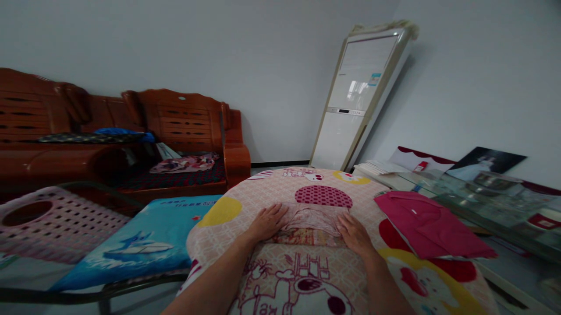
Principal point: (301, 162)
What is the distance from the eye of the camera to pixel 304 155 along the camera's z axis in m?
1.842

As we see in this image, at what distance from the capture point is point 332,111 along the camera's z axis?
4.604 ft

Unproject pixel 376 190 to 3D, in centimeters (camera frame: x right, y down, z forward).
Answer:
(40.4, 20.3, 74.1)

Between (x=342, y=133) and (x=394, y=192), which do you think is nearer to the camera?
(x=394, y=192)

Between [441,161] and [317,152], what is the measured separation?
4.056ft

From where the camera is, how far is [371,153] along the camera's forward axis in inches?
63.60

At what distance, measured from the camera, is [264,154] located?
1875mm

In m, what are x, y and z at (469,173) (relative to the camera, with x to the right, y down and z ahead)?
(1.116, 0.102, 0.913)

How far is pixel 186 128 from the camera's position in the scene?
111.3cm

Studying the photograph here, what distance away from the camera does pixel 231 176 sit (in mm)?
888

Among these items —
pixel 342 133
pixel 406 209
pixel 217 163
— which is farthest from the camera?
pixel 342 133

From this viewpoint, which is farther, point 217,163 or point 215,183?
point 217,163

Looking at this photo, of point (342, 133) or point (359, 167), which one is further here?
point (342, 133)

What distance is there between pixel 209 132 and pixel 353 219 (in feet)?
4.335

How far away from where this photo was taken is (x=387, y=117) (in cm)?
138.0

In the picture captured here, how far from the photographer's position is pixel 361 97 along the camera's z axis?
5.075ft

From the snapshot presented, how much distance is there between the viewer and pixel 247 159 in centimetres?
89.8

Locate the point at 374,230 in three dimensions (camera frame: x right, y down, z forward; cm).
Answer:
(24.7, 31.0, 46.6)

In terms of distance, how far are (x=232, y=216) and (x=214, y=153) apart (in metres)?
1.024

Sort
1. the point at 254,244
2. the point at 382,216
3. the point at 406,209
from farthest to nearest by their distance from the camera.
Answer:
1. the point at 382,216
2. the point at 406,209
3. the point at 254,244

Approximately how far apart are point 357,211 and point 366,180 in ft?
1.114

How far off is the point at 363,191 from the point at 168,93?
5.074 ft

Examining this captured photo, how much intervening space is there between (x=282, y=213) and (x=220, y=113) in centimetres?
119.1
